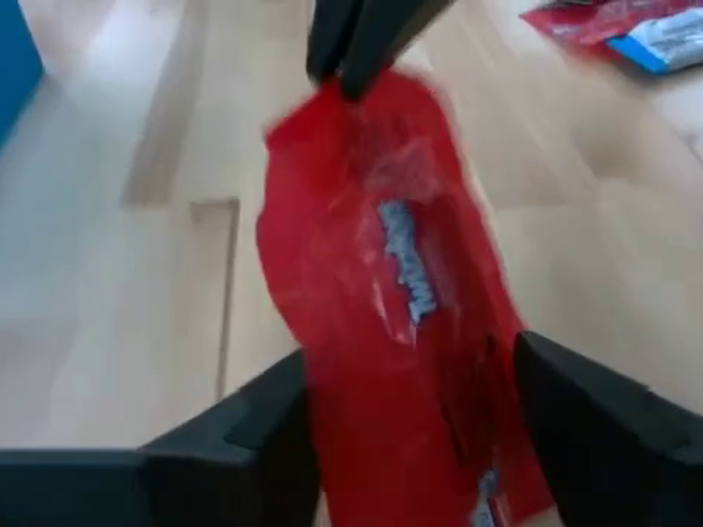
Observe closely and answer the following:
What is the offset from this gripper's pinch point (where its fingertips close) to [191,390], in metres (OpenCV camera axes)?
(-0.059, 0.012, 0.016)

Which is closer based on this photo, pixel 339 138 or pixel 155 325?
pixel 339 138

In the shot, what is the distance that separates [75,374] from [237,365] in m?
0.043

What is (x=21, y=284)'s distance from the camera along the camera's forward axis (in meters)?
0.151

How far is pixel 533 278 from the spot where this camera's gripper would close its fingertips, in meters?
0.052

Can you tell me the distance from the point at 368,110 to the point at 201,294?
7.8 centimetres

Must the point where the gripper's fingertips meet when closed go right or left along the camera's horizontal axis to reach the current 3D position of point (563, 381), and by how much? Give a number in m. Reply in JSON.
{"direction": "right", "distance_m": 0.018}

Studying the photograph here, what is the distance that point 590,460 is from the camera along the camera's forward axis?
0.071 metres

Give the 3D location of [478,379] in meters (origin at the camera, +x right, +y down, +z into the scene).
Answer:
(0.025, 0.023, 0.090)

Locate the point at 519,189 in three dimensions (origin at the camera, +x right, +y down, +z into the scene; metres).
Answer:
(0.061, -0.027, 0.168)

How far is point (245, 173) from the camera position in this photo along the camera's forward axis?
0.596 feet

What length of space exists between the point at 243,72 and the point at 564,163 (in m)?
0.155

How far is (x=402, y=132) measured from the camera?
0.101 m

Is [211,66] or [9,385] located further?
[211,66]

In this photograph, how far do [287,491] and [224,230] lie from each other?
10.8 centimetres

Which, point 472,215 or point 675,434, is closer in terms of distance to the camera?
point 675,434

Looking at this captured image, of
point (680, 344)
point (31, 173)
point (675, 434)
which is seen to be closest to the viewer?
point (675, 434)

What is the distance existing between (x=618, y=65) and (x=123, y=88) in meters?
0.238

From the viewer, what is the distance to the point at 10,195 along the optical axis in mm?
180

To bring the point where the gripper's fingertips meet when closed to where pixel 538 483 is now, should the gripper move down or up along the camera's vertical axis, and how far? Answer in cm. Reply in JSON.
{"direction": "down", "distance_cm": 2.6}

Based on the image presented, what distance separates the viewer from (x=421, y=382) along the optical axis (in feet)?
0.278

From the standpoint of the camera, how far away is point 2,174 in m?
0.189

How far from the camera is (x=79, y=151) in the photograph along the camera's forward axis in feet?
0.646

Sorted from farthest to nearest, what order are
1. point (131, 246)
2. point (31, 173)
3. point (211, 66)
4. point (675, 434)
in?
point (211, 66) > point (31, 173) > point (131, 246) > point (675, 434)

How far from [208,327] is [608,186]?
0.144m

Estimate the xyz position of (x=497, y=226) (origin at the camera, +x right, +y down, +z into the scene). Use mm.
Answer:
(49, -13, 156)

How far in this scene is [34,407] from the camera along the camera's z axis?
0.406 feet
